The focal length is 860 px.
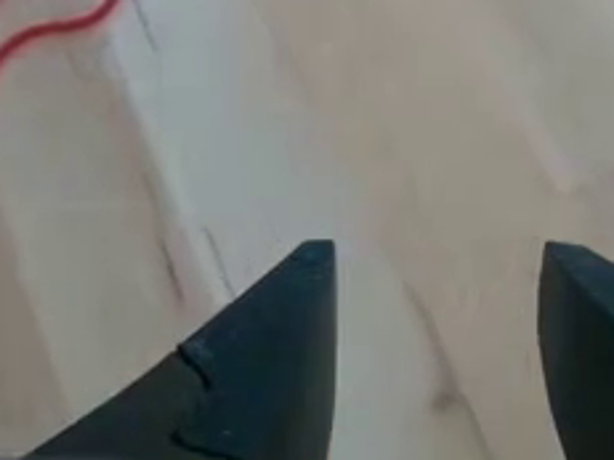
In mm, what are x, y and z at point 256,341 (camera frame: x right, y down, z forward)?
(-4, 10, 79)

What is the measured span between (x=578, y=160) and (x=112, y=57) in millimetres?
134

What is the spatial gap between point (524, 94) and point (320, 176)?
0.058 m

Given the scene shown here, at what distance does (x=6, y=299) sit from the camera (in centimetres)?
23.7

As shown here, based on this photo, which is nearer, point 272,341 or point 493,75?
point 272,341

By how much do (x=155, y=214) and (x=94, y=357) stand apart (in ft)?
0.129

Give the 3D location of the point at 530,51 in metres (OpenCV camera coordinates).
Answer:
(0.060, -0.048, 0.226)

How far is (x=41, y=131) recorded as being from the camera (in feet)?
0.818

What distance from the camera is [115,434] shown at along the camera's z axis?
6.4 cm

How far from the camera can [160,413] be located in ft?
0.220

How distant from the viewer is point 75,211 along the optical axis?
240 mm

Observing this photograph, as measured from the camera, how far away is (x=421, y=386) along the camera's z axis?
0.209 meters

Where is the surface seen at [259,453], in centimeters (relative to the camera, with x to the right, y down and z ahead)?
(-0.3, 1.6, 6.4)

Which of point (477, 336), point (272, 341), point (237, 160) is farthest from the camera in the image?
point (237, 160)

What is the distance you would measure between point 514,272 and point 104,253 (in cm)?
10.6

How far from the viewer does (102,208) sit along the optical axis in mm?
239

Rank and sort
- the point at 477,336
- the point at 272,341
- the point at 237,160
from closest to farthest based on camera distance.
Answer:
the point at 272,341 < the point at 477,336 < the point at 237,160

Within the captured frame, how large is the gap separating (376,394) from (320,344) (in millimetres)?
127

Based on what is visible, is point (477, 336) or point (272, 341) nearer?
point (272, 341)

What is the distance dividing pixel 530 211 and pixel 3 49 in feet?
0.524

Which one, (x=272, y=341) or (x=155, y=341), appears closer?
(x=272, y=341)

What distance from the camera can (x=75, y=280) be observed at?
0.770 feet

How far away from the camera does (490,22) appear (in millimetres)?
231
